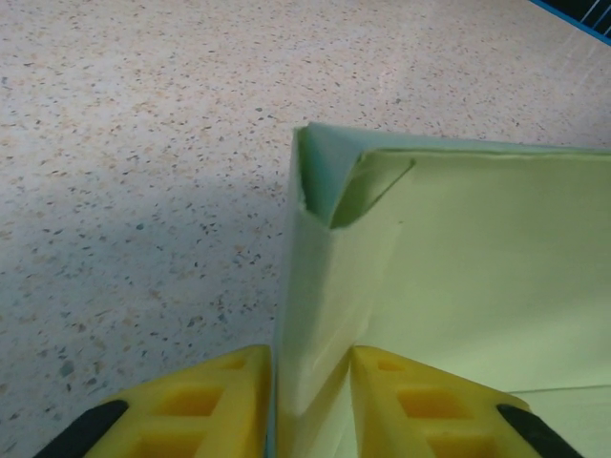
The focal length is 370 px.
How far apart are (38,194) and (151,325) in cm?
8.3

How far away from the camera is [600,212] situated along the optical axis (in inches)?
4.20

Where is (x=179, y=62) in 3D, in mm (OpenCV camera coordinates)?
(-84, -111, 246)

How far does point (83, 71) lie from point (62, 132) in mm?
56

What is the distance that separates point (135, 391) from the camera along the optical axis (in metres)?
0.067

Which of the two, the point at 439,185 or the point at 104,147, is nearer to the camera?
the point at 439,185

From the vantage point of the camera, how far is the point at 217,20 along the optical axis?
0.292m

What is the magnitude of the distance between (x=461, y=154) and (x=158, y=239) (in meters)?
0.128

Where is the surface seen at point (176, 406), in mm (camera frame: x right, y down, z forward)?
(-25, 34, 71)

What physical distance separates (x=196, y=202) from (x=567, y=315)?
0.522 ft

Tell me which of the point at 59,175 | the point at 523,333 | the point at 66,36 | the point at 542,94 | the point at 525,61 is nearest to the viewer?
the point at 523,333

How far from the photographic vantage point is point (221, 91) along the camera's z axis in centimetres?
23.7

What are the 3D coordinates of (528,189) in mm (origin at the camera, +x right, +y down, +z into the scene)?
(60, -10, 99)

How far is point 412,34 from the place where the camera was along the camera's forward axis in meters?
0.357

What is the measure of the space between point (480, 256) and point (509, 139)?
0.696ft

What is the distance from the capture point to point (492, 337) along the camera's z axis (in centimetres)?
12.8

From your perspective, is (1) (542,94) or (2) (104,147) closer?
(2) (104,147)

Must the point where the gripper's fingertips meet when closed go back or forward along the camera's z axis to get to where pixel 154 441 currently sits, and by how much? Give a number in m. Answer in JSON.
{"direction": "back", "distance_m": 0.035}

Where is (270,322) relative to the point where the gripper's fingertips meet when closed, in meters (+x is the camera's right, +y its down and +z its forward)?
(-0.015, 0.004, 0.058)

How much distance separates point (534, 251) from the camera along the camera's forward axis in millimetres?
111

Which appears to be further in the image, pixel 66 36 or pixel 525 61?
pixel 525 61

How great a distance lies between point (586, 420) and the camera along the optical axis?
152mm

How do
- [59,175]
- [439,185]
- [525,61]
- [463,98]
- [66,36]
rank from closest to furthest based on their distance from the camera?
[439,185] → [59,175] → [66,36] → [463,98] → [525,61]

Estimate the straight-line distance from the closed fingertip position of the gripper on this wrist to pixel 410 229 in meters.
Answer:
0.043

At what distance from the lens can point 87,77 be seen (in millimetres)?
217

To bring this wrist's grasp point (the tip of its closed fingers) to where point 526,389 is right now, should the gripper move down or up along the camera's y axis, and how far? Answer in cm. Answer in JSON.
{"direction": "down", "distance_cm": 3.2}

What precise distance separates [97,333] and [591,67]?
0.525 metres
